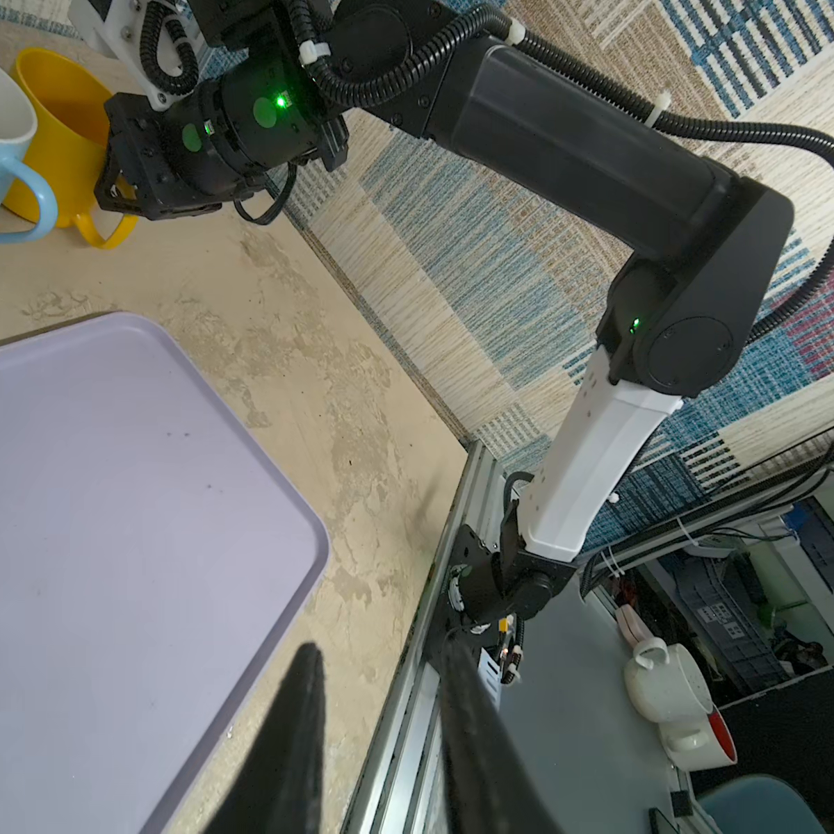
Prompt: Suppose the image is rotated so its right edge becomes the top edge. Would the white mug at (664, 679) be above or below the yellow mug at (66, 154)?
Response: above

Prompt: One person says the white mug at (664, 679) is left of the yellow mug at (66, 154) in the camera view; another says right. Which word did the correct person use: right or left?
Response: right

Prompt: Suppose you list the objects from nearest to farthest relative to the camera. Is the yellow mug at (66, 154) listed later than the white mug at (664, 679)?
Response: no

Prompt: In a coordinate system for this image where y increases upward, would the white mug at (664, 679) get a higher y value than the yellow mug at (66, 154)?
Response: no

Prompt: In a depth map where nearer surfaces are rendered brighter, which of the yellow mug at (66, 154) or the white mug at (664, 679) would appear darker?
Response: the white mug

